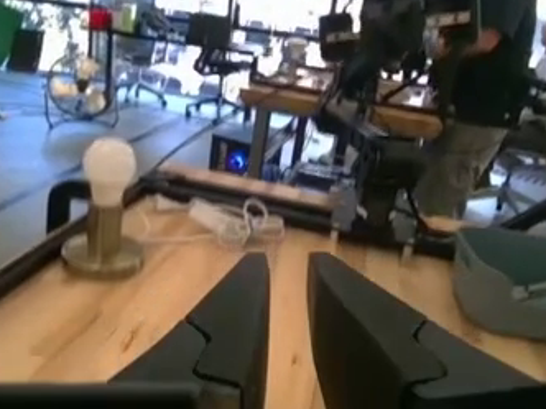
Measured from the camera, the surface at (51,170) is 3458 millimetres away.
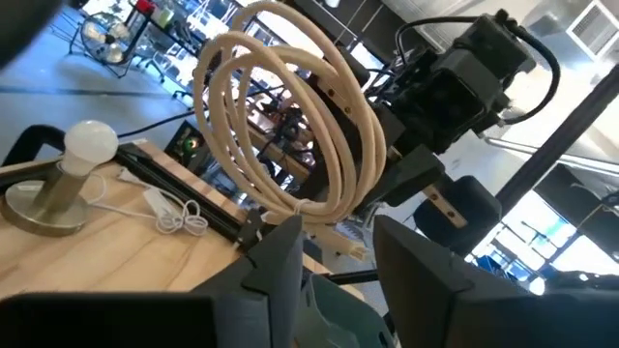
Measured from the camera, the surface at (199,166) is 2060 millimetres away.
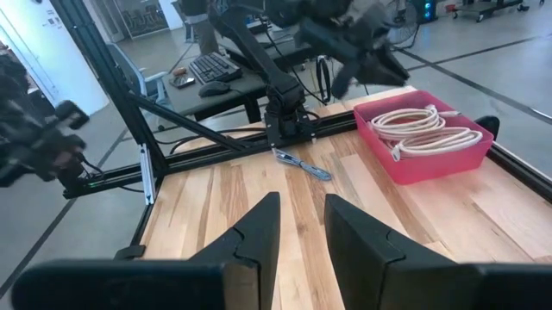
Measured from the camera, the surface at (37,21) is 3307 millimetres away.
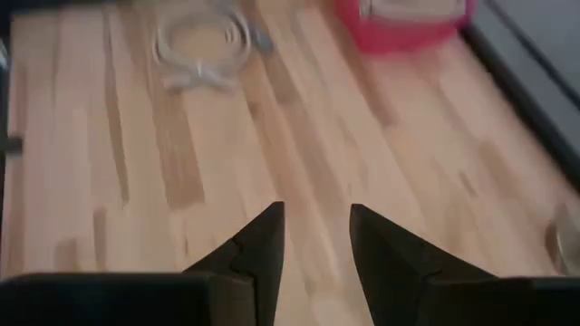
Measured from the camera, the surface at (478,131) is 429 millimetres away.
